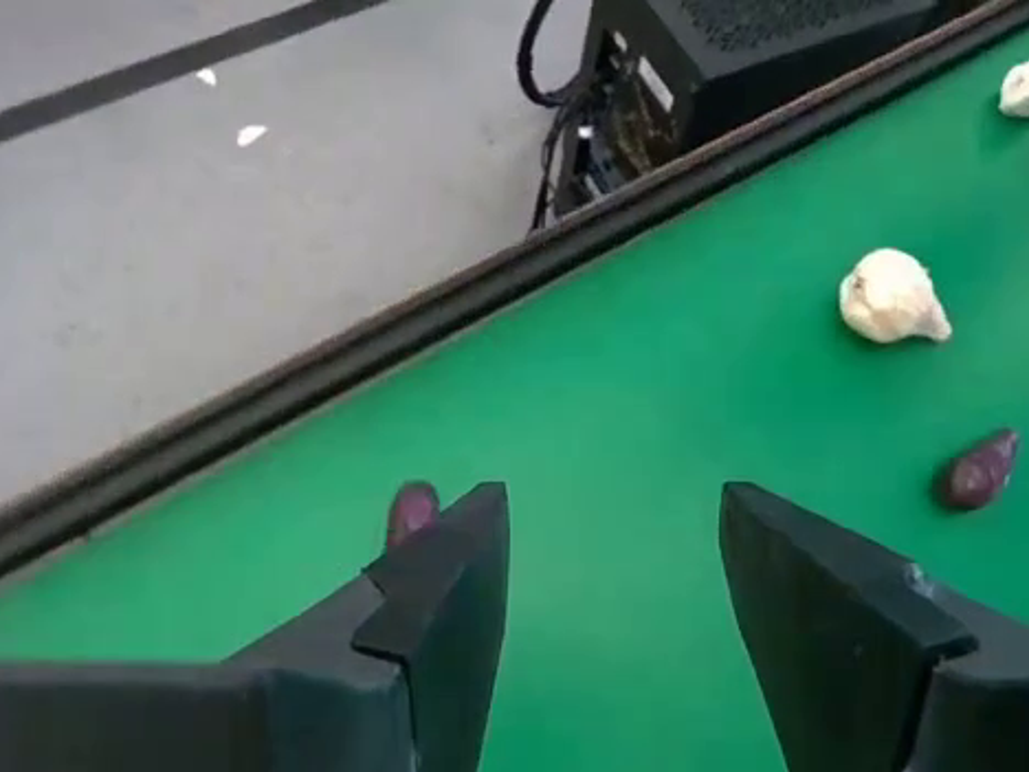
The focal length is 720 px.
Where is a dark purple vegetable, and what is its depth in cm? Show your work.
Position in the image: (972, 480)
Edge pixels: (942, 500), (1017, 450)
Size in the image = √((1017 - 942)² + (500 - 450)²) = 90 px
Physical size ≈ 4.4 cm
Distance = focal length · physical size / size in the image = 720 · 4.4 / 90 = 35.2 cm
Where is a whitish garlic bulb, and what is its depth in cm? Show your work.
Position in the image: (889, 306)
Edge pixels: (840, 297), (934, 293)
Size in the image = √((934 - 840)² + (297 - 293)²) = 94 px
Physical size ≈ 4.5 cm
Distance = focal length · physical size / size in the image = 720 · 4.5 / 94 = 34.5 cm
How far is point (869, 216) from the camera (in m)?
0.405
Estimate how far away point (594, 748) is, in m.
0.285
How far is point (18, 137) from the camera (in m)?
1.342
